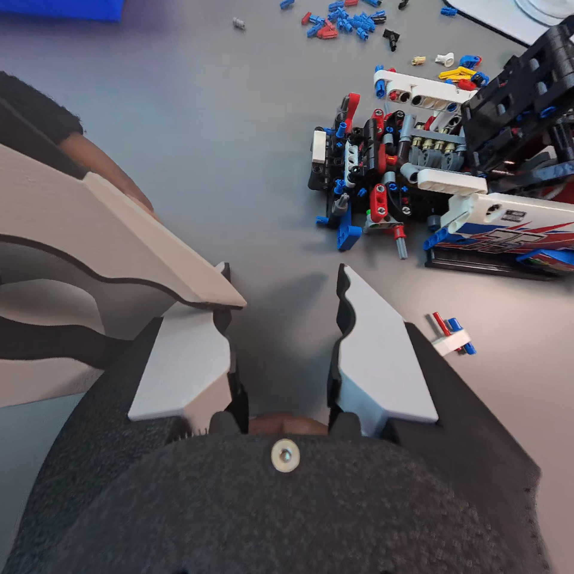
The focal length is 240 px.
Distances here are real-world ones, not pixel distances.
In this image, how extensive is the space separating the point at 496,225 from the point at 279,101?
0.184 m

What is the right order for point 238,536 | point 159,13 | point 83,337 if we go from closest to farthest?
point 238,536, point 83,337, point 159,13

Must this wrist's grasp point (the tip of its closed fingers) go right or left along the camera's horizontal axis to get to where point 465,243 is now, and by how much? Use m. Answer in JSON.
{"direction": "right", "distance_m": 0.117}

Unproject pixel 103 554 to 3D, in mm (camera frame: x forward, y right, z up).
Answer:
(38, -29, -42)

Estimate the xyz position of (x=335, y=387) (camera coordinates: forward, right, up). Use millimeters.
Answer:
(77, 16, -32)

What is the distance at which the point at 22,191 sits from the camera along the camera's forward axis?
0.178 feet

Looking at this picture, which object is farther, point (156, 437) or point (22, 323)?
point (22, 323)

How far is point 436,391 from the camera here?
6.6cm

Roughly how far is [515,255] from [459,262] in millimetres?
46

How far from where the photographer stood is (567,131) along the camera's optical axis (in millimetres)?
125

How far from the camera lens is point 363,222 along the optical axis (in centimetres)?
17.5

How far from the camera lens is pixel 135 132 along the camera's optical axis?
0.175 metres

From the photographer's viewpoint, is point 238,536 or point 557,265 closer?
point 238,536

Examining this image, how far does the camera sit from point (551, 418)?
148 millimetres

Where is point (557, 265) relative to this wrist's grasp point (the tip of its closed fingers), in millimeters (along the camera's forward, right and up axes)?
(7, 179, 0)

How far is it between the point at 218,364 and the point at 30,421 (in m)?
0.124

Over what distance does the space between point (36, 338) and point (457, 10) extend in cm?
45.8

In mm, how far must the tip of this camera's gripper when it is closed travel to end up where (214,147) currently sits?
108

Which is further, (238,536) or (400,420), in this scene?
(400,420)

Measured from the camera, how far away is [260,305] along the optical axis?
14.9 cm

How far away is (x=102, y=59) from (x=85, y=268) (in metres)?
0.234

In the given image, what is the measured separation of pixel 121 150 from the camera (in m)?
0.170

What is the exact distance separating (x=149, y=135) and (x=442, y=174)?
0.197 m

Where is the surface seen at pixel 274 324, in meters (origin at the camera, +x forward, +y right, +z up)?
(0.147, -0.007, -0.023)

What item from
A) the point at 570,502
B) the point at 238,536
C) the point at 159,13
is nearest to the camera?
the point at 238,536

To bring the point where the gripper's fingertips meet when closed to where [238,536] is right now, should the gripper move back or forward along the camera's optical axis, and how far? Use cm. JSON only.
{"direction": "back", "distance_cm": 11.3}

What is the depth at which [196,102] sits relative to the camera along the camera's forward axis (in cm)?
19.0
